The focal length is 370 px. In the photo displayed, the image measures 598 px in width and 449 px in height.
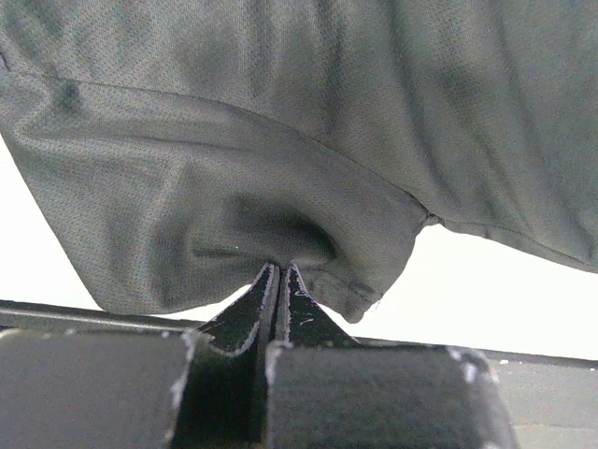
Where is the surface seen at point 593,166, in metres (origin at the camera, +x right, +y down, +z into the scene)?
(0.144, -0.029, 0.176)

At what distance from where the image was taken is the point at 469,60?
14.2 cm

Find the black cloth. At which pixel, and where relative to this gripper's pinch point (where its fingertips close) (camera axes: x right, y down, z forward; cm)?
[280,140], offset (-0.1, -5.2, -0.1)

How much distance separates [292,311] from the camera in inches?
3.63

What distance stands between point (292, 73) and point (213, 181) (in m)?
0.052

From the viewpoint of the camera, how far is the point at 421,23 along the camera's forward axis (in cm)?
13.4

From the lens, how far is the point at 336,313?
197 mm

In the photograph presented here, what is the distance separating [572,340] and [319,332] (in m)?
0.250

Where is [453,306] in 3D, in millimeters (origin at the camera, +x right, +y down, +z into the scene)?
(91, 46, 212)

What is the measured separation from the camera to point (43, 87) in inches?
4.93

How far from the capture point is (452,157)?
163 millimetres

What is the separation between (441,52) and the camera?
140 millimetres

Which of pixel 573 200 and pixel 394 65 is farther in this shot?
pixel 573 200

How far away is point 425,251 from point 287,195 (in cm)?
8.3

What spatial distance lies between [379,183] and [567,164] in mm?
92

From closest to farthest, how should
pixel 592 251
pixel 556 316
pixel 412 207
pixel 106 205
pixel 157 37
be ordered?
pixel 157 37
pixel 106 205
pixel 412 207
pixel 592 251
pixel 556 316

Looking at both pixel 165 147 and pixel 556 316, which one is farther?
pixel 556 316

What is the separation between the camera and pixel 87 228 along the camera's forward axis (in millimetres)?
147
